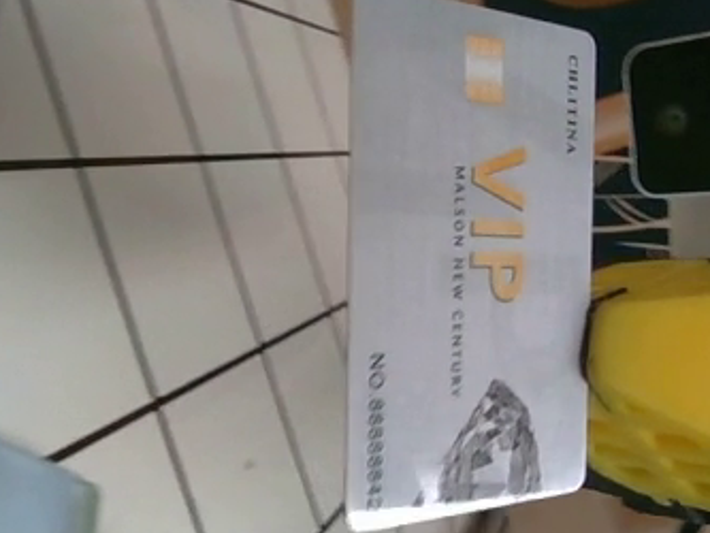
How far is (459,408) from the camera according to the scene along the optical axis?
0.141 m

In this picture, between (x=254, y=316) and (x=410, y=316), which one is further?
(x=254, y=316)

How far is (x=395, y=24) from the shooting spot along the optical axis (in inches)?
5.14

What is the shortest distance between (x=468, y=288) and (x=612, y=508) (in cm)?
66.3

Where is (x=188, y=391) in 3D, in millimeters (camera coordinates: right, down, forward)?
(-71, 53, 357)

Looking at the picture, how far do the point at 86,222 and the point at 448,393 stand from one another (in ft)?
0.737

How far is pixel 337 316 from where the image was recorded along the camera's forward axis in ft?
1.751

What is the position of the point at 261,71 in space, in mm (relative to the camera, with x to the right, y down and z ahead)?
(-59, -121, 529)

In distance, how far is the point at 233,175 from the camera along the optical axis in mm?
454

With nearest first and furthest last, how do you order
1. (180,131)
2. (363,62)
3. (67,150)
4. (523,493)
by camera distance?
(363,62) → (523,493) → (67,150) → (180,131)

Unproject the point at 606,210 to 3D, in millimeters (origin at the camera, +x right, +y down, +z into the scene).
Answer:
(208, -46, 704)

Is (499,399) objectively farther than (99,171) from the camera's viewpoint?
No

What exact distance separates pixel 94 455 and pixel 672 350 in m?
0.208

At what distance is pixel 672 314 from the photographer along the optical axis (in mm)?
160

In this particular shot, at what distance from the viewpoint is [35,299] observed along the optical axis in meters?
0.287

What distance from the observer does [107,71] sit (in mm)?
368

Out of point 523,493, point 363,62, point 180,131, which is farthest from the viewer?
point 180,131

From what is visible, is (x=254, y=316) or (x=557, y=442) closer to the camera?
(x=557, y=442)

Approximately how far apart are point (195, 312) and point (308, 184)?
19.0cm

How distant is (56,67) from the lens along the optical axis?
0.336m

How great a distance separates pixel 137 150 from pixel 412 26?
264 millimetres

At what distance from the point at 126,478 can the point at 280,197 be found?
0.763 ft

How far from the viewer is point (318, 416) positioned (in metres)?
0.467
